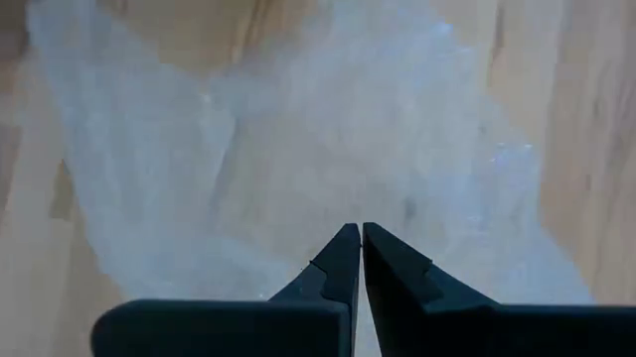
1. The distance from the gripper fingertips to the bubble wrap at x=328, y=214 is what in mm?
93 mm
